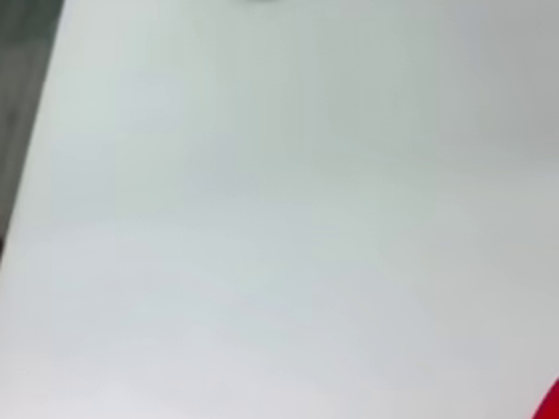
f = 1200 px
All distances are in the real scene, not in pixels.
Point <0, 218> and point <446, 130> sit about 1265 mm from each other.
Looking through the camera, point <446, 130> is about 538 mm away.
From the viewpoint of this photo, point <530, 250> is 474 mm away.
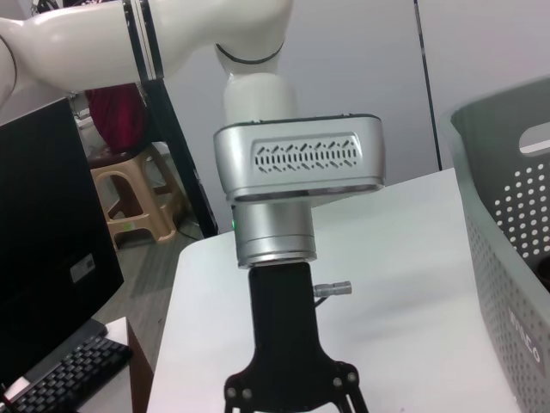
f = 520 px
Point <435, 114> and point <254, 367> sit about 607 mm from each other.
Looking through the camera, point <284, 72> is about 776 mm away.
From the viewpoint of this photo, point <423, 23> is 761 mm away.
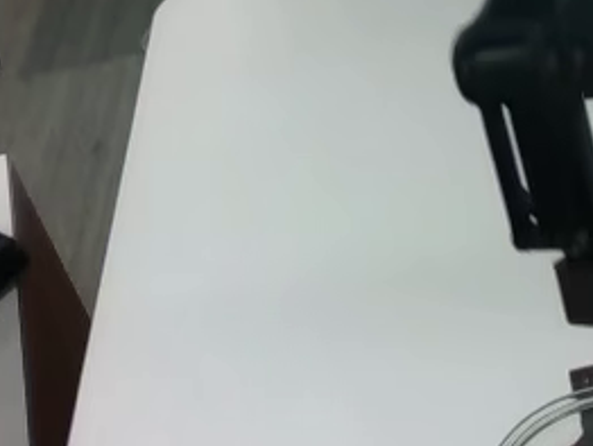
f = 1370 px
Point <406, 313> and point <451, 16> sit about 186 mm from each other.
Looking through the camera, point <265, 318> is about 515 mm away.
From the viewpoint of this photo, point <37, 245> is 996 mm away.
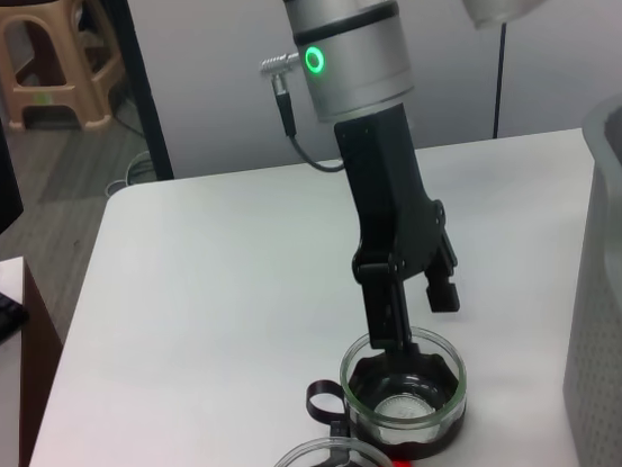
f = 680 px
Point <141, 357> and point <470, 179> sit about 333 mm from each other.
Looking through the camera, point <604, 135> is about 354 mm away.
From the viewpoint of this photo, point <141, 357> is 505 mm away.
